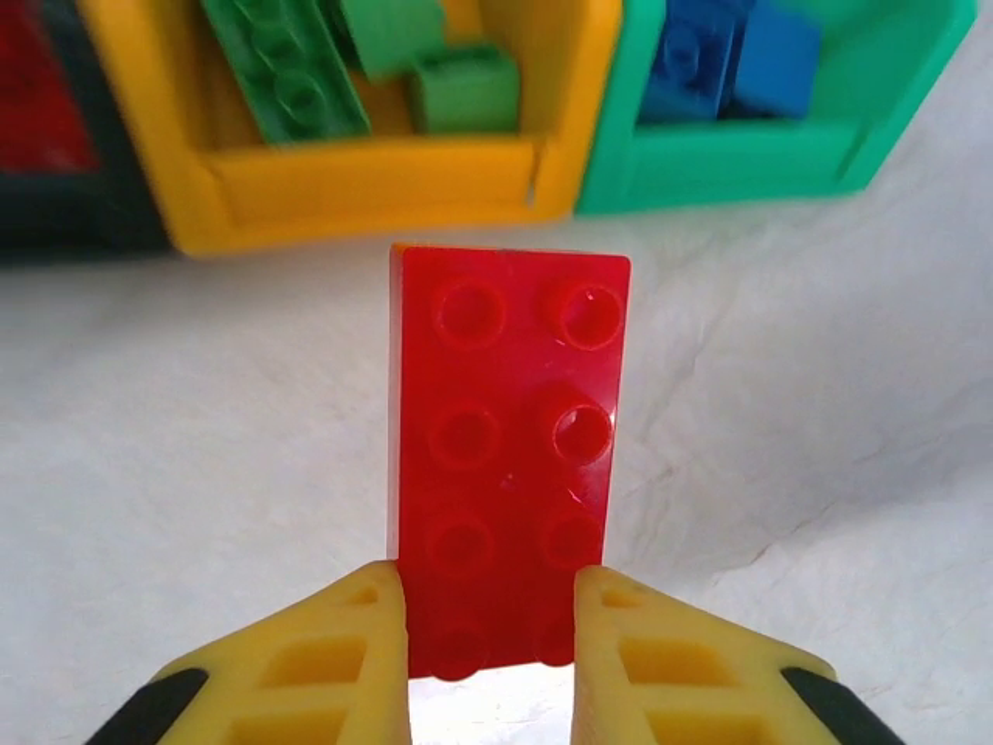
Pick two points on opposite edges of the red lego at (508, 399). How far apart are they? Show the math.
True size ≈ 5.9 cm
Endpoints: (507, 665), (510, 252)
Apparent size = √((510 − 507)² + (665 − 252)²) = 413 px
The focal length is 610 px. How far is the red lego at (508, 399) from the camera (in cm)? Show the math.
Depth = focal length × true size ÷ apparent size = 610 × 5.9 ÷ 413 = 8.7 cm
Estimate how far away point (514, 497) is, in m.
0.086
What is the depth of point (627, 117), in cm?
17.6
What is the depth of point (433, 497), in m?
0.084
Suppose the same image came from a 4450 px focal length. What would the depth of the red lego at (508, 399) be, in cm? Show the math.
Depth = focal length × true size ÷ apparent size = 4450 × 5.9 ÷ 413 = 63.6 cm
